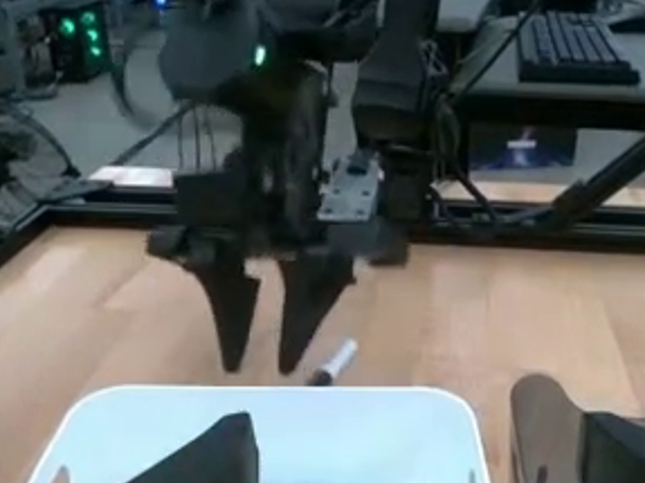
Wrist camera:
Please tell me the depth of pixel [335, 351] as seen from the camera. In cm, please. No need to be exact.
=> 54
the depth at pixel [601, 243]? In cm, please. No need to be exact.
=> 67
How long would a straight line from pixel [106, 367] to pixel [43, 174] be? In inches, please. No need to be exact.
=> 87
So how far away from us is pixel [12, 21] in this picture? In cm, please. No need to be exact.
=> 487
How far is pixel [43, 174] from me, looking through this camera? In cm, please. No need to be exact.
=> 257
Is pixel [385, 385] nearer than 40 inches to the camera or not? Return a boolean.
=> True
